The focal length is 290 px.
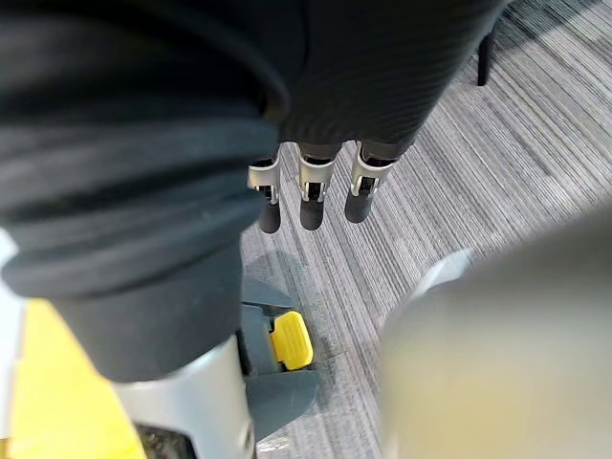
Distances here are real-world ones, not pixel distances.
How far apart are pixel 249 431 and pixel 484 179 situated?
61.1 centimetres

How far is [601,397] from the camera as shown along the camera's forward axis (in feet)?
0.405

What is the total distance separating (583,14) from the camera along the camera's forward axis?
1.743 ft

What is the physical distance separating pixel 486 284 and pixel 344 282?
0.426 metres

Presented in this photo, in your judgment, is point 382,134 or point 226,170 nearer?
point 226,170

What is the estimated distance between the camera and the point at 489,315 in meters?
0.173

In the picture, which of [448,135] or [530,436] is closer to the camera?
[530,436]

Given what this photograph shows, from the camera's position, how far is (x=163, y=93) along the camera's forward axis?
0.133 ft

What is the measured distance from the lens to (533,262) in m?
0.186

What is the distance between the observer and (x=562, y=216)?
1.554ft

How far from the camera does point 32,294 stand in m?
0.046

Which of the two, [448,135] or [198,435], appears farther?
[448,135]

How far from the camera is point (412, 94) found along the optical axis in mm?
66

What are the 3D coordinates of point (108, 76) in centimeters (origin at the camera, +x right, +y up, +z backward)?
(-2.4, 2.1, -3.7)

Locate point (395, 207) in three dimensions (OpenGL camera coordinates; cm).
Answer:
(20.3, 7.0, -60.2)

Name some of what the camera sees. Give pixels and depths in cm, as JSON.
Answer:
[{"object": "pedal", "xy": [290, 341], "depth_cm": 58.5}]

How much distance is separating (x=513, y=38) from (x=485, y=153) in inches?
10.40

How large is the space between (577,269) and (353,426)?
50.1cm
